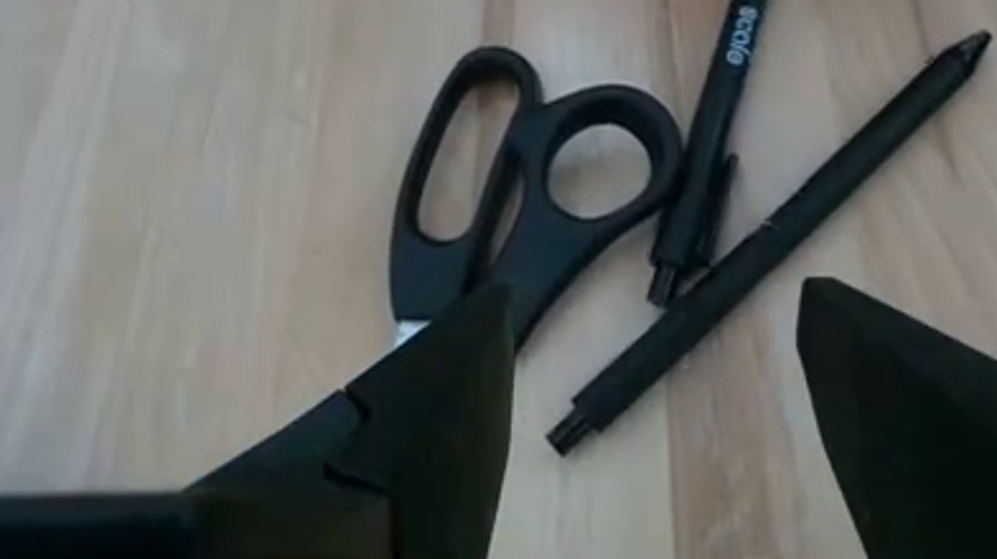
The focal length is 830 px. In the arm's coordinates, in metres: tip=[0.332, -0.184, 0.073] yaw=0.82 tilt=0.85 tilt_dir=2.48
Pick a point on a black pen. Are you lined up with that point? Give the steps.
Black pen: pixel (695, 316)
Going straight down, the gripper lands at: (661, 426)
Gap right in the picture ≈ 0.009 m
Gap up in the picture ≈ 0.022 m
Picture right, in the arm's axes = (cos(yaw), sin(yaw)) = (cos(0.82), sin(0.82)) = (0.682, 0.731)
Picture up, in the arm's axes = (-sin(yaw), cos(yaw)) = (-0.731, 0.682)
Move = gap right · picture right + gap up · picture up = 0.009 · (0.682, 0.731) + 0.022 · (-0.731, 0.682) = (-0.010, 0.022) m
Target = tip + move = (0.332, -0.184) + (-0.010, 0.022) = (0.322, -0.162) m
Length of the move = √((-0.010)² + 0.022²) = 0.024 m
Lined up (within 0.02 m)? 0.024 ≥ 0.02, so no
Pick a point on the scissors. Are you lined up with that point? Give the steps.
Scissors: pixel (553, 245)
Going straight down, the gripper lands at: (661, 426)
Gap right in the picture ≈ -0.023 m
Gap up in the picture ≈ 0.041 m
Picture right, in the arm's axes = (cos(yaw), sin(yaw)) = (cos(0.82), sin(0.82)) = (0.682, 0.731)
Picture up, in the arm's axes = (-sin(yaw), cos(yaw)) = (-0.731, 0.682)
Move = gap right · picture right + gap up · picture up = -0.023 · (0.682, 0.731) + 0.041 · (-0.731, 0.682) = (-0.046, 0.011) m
Target = tip + move = (0.332, -0.184) + (-0.046, 0.011) = (0.286, -0.173) m
Length of the move = √((-0.046)² + 0.011²) = 0.047 m
Lined up (within 0.02 m)? 0.047 ≥ 0.02, so no
